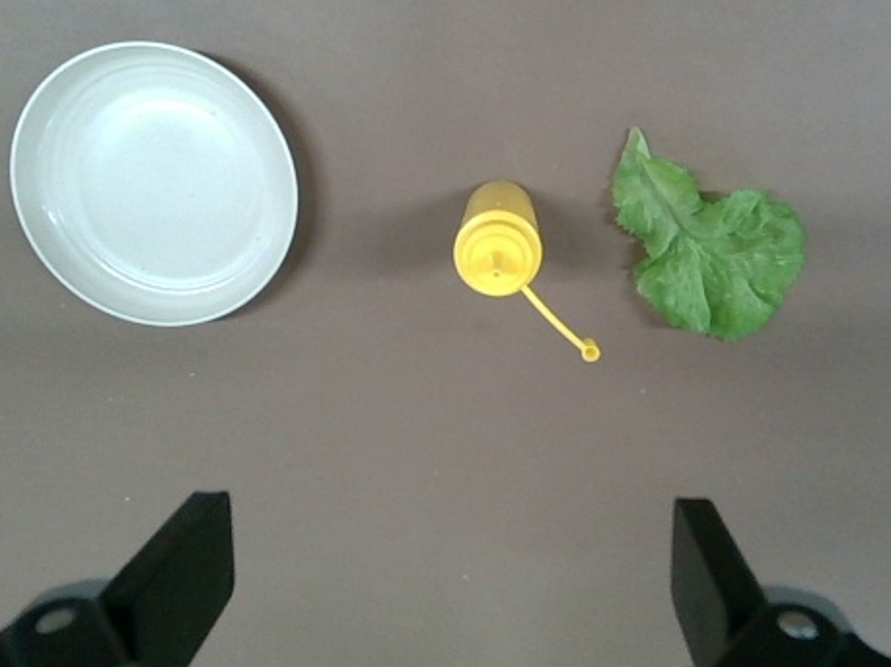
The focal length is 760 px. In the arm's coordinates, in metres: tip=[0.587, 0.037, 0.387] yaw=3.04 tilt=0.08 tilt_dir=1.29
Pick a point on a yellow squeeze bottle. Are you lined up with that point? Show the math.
Yellow squeeze bottle: pixel (497, 251)
Spot straight below the gripper: (489, 268)
Error right in the picture ~ 0.004 m
Error up in the picture ~ 0.009 m
Picture right, in the arm's axes = (cos(yaw), sin(yaw)) = (cos(3.04), sin(3.04)) = (-0.995, 0.101)
Picture up, in the arm's axes = (-sin(yaw), cos(yaw)) = (-0.101, -0.995)
Move = error right * picture right + error up * picture up = 0.004 * (-0.995, 0.101) + 0.009 * (-0.101, -0.995) = (-0.005, -0.009) m
New position = tip + move = (0.587, 0.037) + (-0.005, -0.009) = (0.582, 0.028) m
Length of the move = sqrt((-0.005)**2 + (-0.009)**2) = 0.010 m
Lined up (within 0.02 m)? 0.010 < 0.02, so yes
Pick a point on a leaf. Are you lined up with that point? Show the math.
Leaf: pixel (718, 271)
Spot straight below the gripper: (489, 268)
Error right in the picture ~ 0.161 m
Error up in the picture ~ -0.037 m
Picture right, in the arm's axes = (cos(yaw), sin(yaw)) = (cos(3.04), sin(3.04)) = (-0.995, 0.101)
Picture up, in the arm's axes = (-sin(yaw), cos(yaw)) = (-0.101, -0.995)
Move = error right * picture right + error up * picture up = 0.161 * (-0.995, 0.101) + (-0.037) * (-0.101, -0.995) = (-0.156, 0.053) m
New position = tip + move = (0.587, 0.037) + (-0.156, 0.053) = (0.431, 0.090) m
Length of the move = sqrt((-0.156)**2 + 0.053**2) = 0.165 m
Lined up (within 0.02 m)? 0.165 >= 0.02, so no
